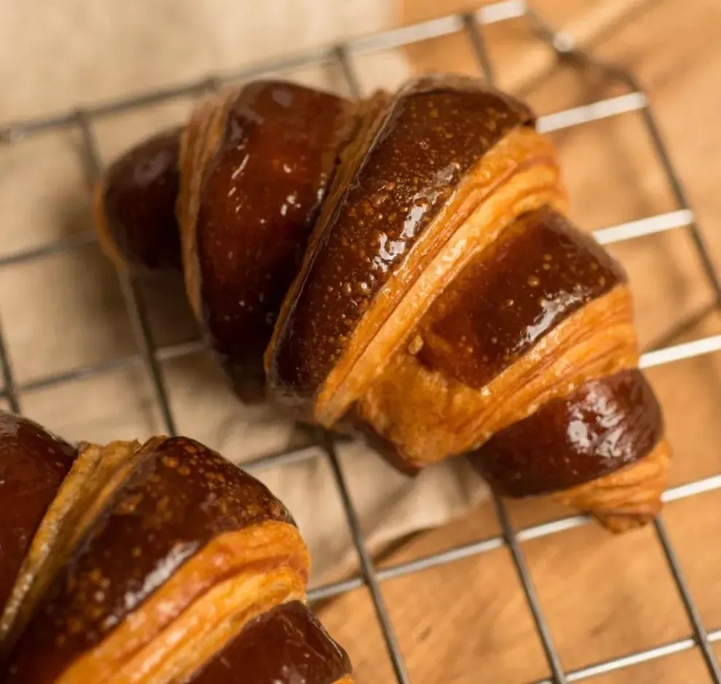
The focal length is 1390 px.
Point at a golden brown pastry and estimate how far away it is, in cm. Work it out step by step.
Position in the image: (419, 287)
Edges: (193, 116), (666, 469)
Size in pixels = sqrt((666 - 193)**2 + (469 - 116)**2) = 590 px
Real size ~ 11.6 cm
Distance = focal length * real size / size in pixels = 1390 * 11.6 / 590 = 27.3 cm
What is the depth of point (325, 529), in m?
0.306
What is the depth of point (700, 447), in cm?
31.4
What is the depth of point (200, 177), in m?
0.277
